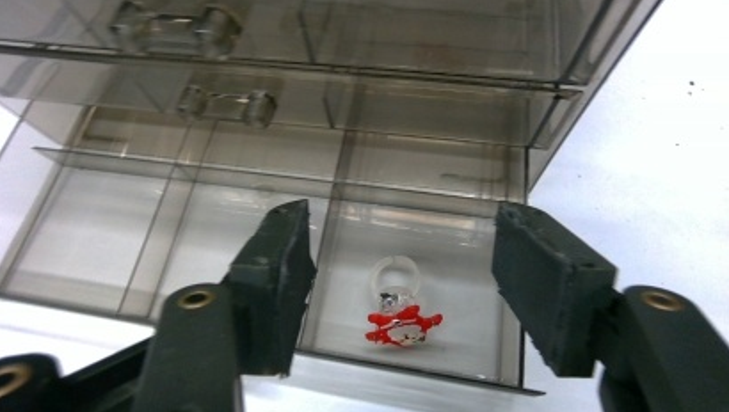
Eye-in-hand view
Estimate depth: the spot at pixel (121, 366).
around 6.4 cm

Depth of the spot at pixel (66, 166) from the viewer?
around 19.7 cm

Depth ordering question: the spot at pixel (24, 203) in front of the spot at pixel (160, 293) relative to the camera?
no

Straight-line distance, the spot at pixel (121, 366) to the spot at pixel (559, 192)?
around 16.7 cm

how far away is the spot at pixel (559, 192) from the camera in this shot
around 16.9 cm

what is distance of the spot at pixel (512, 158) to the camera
around 17.2 cm

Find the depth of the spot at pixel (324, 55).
around 11.3 cm

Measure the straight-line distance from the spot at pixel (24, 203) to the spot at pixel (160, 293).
around 9.5 cm

